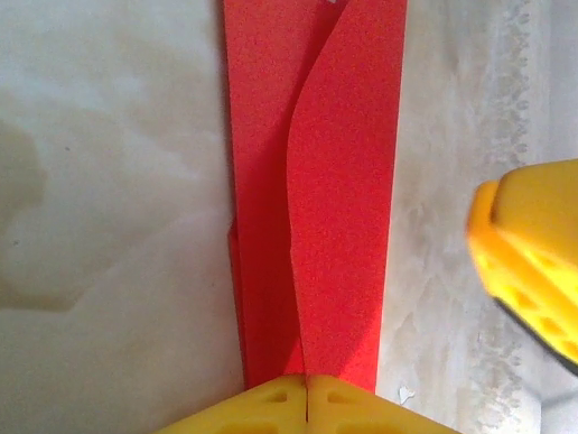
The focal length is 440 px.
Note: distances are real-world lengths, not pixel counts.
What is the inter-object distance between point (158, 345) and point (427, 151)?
0.142 meters

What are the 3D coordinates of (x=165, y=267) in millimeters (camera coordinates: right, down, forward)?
(-21, 9, 77)

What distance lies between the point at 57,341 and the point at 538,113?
48.7cm

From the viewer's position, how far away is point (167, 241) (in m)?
0.077

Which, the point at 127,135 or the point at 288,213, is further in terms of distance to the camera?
the point at 288,213

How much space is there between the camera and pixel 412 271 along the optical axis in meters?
0.170

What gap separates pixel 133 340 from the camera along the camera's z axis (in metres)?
0.072

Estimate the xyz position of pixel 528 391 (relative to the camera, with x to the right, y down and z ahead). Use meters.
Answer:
(0.236, 0.173, 0.417)

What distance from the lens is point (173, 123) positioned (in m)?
0.079

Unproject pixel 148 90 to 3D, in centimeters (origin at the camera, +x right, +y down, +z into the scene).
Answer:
(-2.3, -2.1, 7.5)

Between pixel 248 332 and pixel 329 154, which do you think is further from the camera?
pixel 329 154

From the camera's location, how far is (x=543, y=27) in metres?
0.469

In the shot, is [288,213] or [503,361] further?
[503,361]

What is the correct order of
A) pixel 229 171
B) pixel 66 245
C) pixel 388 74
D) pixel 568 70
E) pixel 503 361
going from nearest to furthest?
pixel 66 245
pixel 229 171
pixel 388 74
pixel 503 361
pixel 568 70

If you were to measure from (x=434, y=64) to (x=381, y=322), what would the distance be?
0.112 metres

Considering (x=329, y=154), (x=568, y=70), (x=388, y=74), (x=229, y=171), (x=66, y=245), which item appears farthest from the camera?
(x=568, y=70)

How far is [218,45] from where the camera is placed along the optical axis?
8.8cm

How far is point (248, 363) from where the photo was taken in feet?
0.301

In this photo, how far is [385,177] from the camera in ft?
0.458

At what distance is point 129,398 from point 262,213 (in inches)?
1.72

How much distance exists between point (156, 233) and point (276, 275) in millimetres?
31

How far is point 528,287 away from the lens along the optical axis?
0.104 metres

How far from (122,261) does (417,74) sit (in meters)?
0.141
